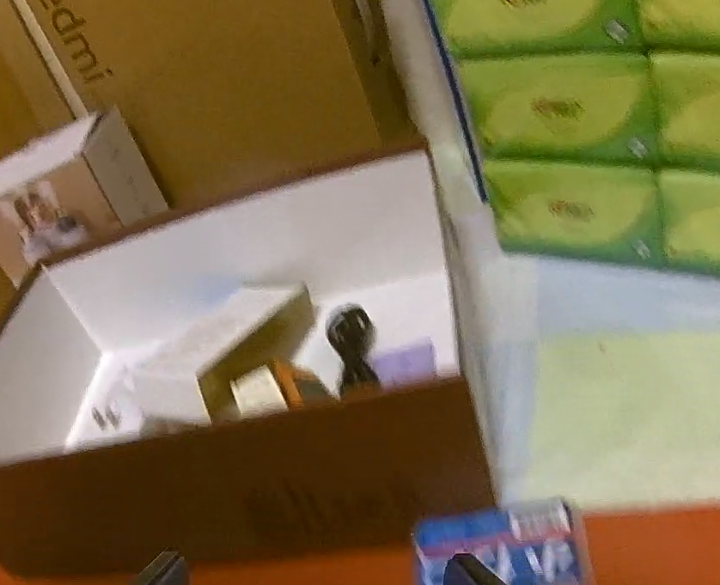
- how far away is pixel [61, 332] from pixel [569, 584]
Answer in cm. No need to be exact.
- I'd say 45cm.
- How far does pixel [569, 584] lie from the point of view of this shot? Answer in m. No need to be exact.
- Close to 0.25m.
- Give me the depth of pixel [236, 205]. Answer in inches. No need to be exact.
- 19in, roughly.
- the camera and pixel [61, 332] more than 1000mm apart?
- no
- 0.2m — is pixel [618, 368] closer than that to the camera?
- no
